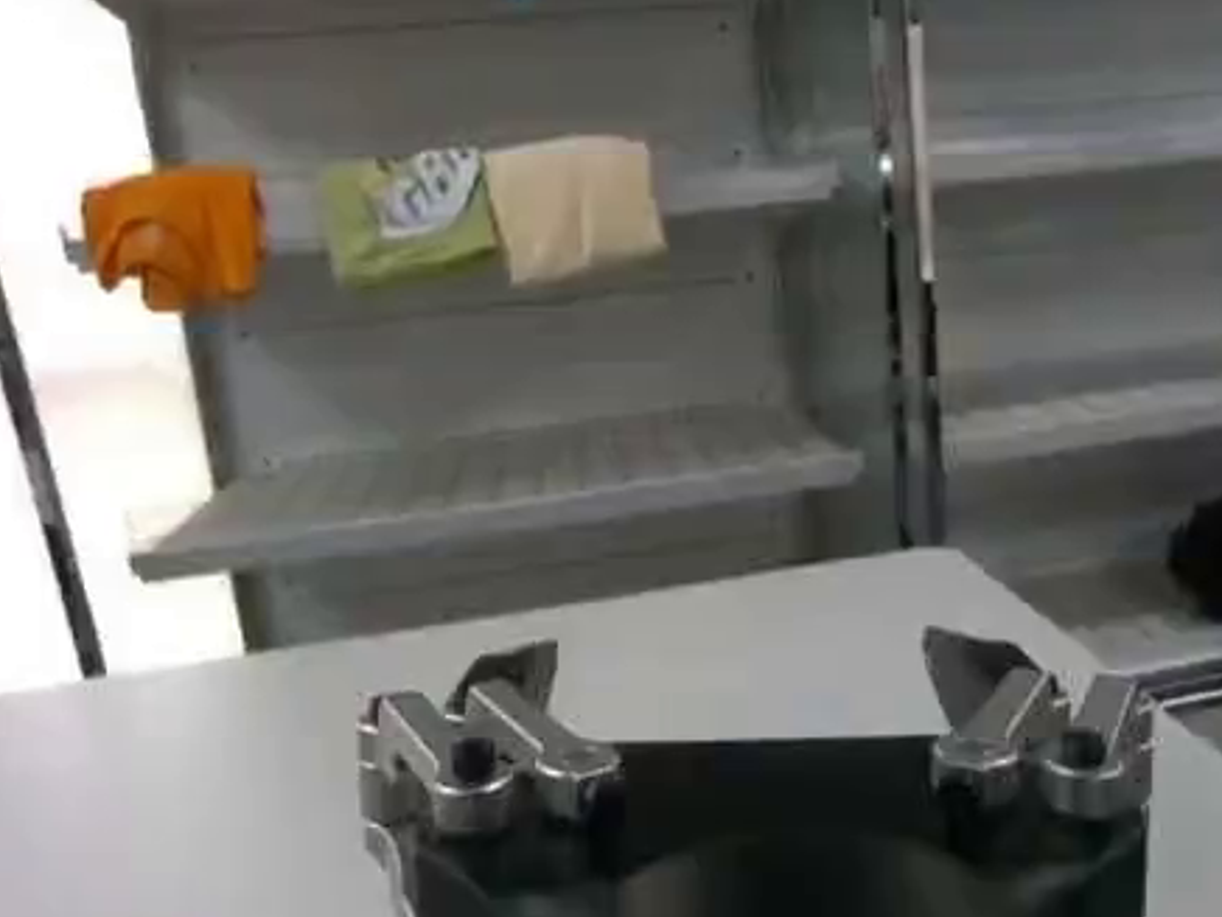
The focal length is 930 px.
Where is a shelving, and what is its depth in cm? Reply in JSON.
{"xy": [343, 506], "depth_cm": 121.9}
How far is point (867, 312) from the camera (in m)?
1.15
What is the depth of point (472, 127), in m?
1.44
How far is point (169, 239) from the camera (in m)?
1.02
